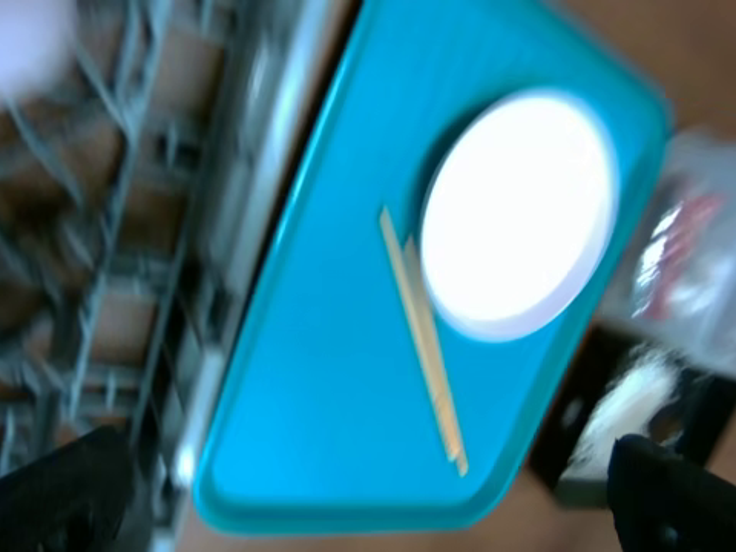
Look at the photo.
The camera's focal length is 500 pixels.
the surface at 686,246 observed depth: 0.414 m
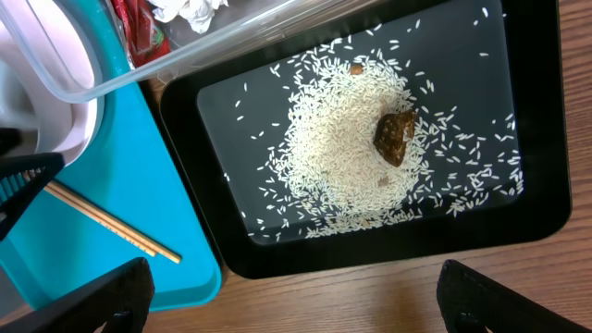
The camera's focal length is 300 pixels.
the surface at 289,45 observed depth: 0.235 m
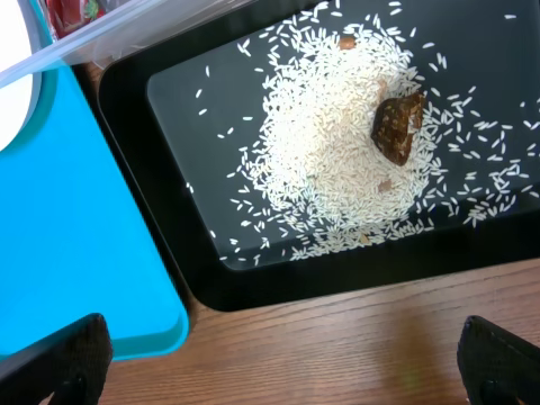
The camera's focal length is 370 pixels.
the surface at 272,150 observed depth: 0.258 m
